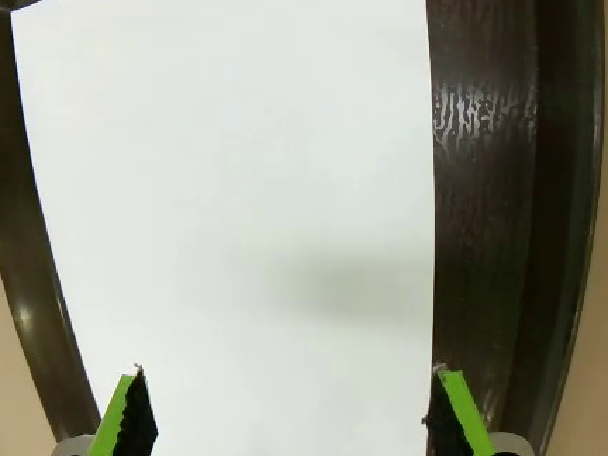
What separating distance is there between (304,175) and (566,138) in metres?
0.095

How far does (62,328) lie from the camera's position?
0.939 ft

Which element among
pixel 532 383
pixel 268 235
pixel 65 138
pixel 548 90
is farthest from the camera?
pixel 65 138

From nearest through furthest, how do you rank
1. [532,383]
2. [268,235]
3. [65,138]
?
[532,383] → [268,235] → [65,138]

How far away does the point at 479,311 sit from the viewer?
0.178 m

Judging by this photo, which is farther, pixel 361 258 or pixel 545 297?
pixel 361 258

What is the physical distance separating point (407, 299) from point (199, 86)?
117 mm

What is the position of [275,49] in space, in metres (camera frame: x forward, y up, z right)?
(0.179, 0.065, -0.010)

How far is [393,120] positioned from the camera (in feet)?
0.557

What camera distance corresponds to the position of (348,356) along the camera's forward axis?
0.208 m

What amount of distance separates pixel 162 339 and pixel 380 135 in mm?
156

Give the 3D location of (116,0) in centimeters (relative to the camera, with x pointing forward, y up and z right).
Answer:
(19.9, 10.1, -8.3)

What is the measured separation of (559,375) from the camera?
158 millimetres

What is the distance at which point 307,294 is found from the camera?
207mm

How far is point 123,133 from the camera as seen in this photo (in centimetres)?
22.0

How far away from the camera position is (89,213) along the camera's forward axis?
9.68 inches

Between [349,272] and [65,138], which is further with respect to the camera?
[65,138]

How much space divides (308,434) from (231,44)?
179 millimetres

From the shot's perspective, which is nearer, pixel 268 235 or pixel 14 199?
pixel 268 235

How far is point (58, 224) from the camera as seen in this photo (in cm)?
25.9

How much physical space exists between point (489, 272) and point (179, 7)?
15.7 cm

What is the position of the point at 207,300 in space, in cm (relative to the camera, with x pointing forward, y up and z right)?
(23.1, -3.3, -4.4)

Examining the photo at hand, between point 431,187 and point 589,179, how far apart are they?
0.056m
